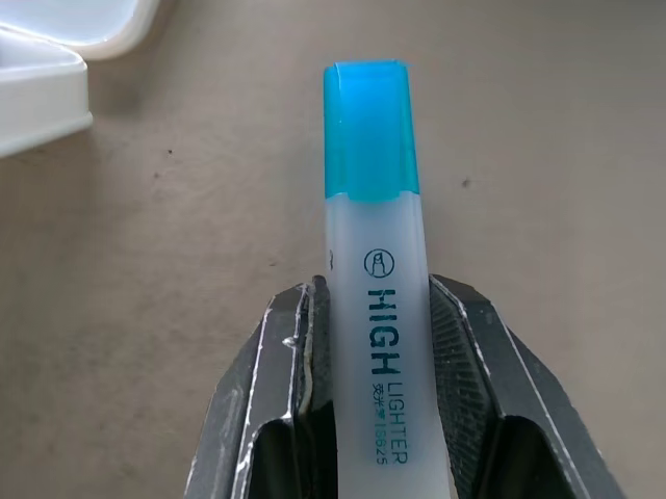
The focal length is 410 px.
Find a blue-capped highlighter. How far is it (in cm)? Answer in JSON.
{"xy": [372, 129], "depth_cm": 9.9}
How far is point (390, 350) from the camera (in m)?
0.09
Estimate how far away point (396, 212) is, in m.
0.09
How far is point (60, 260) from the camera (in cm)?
10.8
